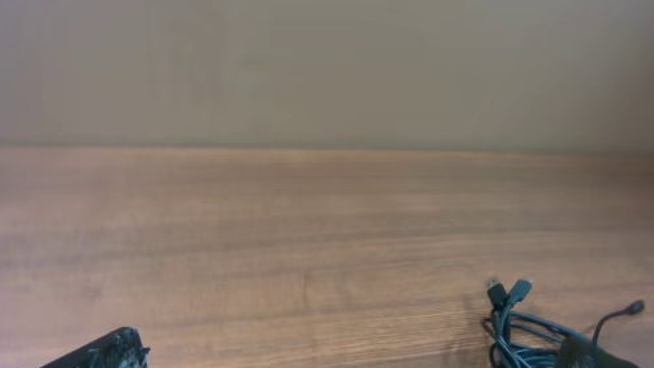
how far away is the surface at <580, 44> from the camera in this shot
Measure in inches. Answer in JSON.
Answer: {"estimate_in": 26}
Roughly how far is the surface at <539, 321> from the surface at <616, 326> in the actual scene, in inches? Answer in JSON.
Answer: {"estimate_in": 3}
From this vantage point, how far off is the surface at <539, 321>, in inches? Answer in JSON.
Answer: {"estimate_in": 14}
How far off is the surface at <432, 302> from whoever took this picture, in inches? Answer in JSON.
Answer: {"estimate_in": 14}
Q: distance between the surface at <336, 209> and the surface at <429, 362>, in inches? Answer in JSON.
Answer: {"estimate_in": 9}
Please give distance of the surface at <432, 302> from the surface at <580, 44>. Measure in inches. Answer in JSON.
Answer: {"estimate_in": 21}
